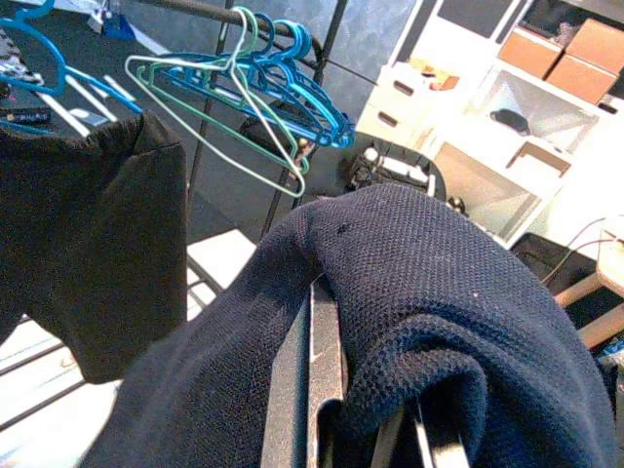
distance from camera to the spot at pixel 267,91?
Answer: 69.5 cm
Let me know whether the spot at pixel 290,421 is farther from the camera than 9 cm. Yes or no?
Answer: No
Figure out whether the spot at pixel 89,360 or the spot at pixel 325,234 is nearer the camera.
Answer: The spot at pixel 325,234
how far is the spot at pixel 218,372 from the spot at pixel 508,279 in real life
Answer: 7.8 cm
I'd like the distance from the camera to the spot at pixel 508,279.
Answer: 8.4 cm
